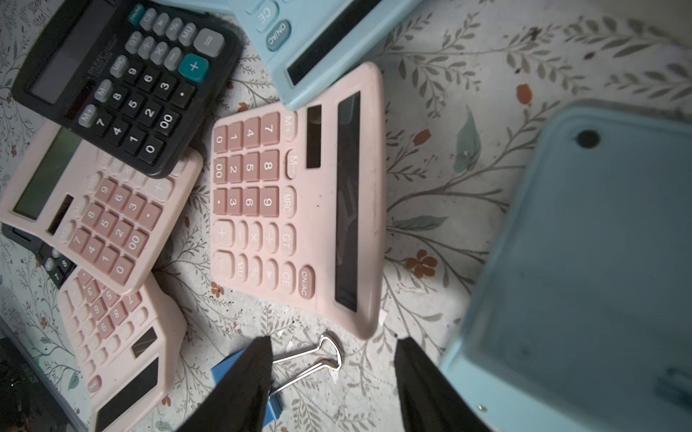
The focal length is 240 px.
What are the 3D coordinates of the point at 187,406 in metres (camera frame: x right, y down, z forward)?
(-0.135, 0.166, 0.221)

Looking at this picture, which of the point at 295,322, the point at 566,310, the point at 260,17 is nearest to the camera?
the point at 566,310

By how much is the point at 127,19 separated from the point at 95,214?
0.505 feet

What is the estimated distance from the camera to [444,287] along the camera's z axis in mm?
137

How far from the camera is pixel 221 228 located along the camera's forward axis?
0.18 metres

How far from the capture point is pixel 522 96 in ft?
0.40

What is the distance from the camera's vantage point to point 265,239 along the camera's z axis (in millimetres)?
155

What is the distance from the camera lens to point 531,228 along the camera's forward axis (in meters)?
0.11

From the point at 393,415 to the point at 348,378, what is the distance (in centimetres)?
3.2

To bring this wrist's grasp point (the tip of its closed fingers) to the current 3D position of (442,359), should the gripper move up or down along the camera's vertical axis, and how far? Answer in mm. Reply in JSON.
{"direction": "down", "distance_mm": 24}

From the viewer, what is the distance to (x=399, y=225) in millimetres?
146

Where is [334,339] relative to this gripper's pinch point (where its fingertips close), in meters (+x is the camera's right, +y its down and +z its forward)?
(-0.001, 0.030, 0.068)

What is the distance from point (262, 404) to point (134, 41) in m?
0.26

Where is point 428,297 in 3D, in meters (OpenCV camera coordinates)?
(0.054, 0.046, 0.140)

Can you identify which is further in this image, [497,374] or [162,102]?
[162,102]

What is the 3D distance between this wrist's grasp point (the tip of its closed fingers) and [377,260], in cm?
3.7

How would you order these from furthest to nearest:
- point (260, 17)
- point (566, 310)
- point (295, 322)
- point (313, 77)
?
point (295, 322), point (260, 17), point (313, 77), point (566, 310)

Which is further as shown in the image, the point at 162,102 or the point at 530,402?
the point at 162,102

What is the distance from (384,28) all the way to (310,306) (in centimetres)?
13.7

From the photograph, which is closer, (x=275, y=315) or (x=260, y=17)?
(x=260, y=17)

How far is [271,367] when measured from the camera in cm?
7.6

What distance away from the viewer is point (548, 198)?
0.348 feet

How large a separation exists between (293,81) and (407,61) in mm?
68

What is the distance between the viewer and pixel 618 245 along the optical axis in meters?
0.10

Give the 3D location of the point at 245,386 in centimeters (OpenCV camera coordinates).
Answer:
(-2.5, 4.6, 6.8)

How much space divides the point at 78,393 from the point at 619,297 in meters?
0.50

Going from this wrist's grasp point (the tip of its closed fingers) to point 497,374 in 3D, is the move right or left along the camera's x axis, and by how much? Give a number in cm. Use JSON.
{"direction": "right", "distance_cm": 6.7}
